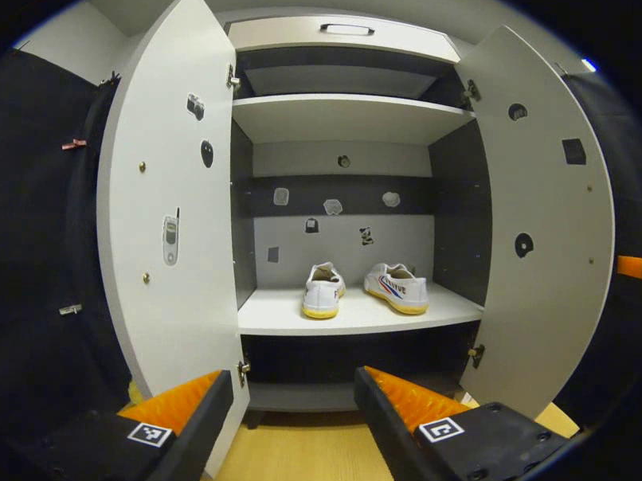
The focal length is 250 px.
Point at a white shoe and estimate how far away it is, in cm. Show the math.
Position in the image: (326, 285)
Endpoints: (306, 287), (343, 294)
Span in pixels = sqrt((343 - 306)^2 + (294 - 287)^2) = 38 px
Actual span ≈ 6.9 cm
Distance = focal length * actual span / span in pixels = 250 * 6.9 / 38 = 45.4 cm
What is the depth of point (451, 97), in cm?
37.0
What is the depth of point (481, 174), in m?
0.356
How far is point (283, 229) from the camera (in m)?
0.652
